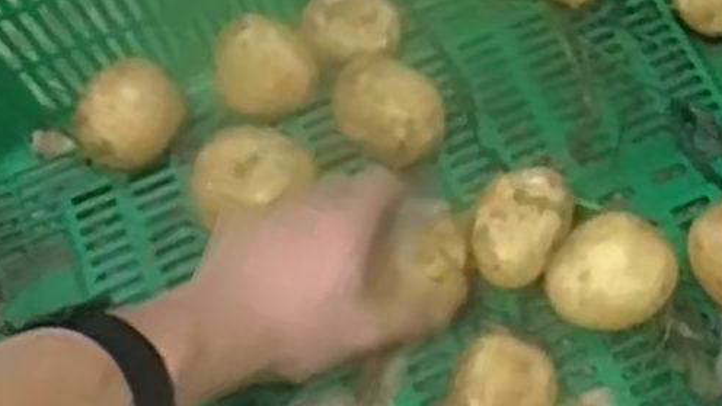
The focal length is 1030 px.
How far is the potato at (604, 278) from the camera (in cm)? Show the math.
Endpoints: (545, 273), (678, 272)
Physical size ≈ 7.7 cm
Size in the image = √((678 - 545)² + (273 - 272)²) = 133 px
Depth = focal length × physical size / size in the image = 1030 × 7.7 / 133 = 59.6 cm
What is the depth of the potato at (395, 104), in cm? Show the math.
Endpoints: (389, 56), (390, 166)
Physical size ≈ 6.8 cm
Size in the image = √((390 - 389)² + (166 - 56)²) = 110 px
Depth = focal length × physical size / size in the image = 1030 × 6.8 / 110 = 63.7 cm
